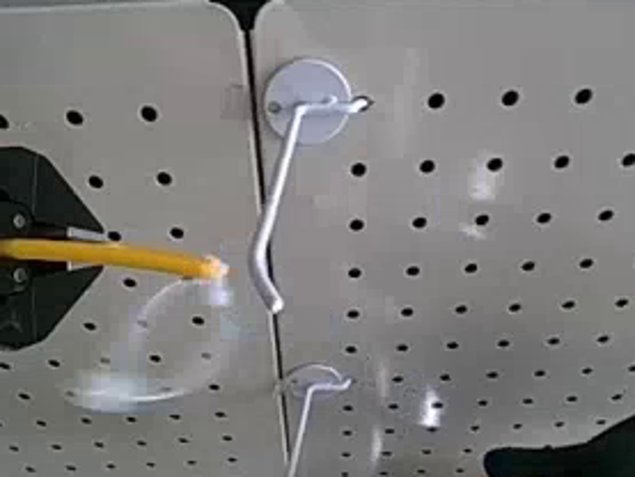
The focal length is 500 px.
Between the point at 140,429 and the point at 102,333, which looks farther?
the point at 140,429

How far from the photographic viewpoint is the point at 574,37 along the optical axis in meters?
0.18

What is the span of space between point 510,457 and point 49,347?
240mm

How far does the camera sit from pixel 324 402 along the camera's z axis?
0.31 metres

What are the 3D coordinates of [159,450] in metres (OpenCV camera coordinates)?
(-0.110, 0.147, 0.337)

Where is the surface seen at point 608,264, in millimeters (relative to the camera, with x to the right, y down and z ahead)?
(146, 13, 251)

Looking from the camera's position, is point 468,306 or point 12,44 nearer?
point 12,44

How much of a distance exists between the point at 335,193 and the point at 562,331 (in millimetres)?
160

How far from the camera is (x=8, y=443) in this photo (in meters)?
0.32

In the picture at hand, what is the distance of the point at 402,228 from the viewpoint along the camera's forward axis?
0.23 meters

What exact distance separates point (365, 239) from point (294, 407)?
0.455ft

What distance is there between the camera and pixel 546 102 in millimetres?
197

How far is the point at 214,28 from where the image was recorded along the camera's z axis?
174 mm

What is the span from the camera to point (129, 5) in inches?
6.65

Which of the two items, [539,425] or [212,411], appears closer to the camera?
[212,411]

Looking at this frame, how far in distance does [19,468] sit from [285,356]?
226mm

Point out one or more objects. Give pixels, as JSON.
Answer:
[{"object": "bare white hook", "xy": [276, 205]}]

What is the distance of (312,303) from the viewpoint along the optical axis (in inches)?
10.14
